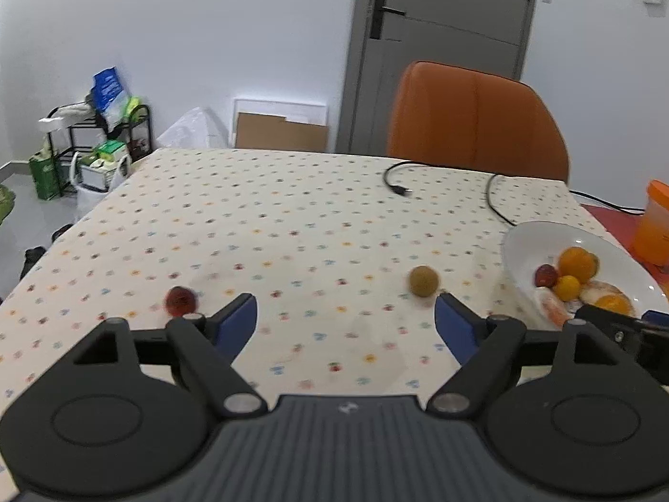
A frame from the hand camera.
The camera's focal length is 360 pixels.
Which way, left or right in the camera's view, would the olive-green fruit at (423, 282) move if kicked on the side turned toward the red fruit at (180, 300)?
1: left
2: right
2
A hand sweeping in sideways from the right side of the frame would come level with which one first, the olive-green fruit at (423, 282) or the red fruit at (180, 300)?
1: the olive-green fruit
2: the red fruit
1
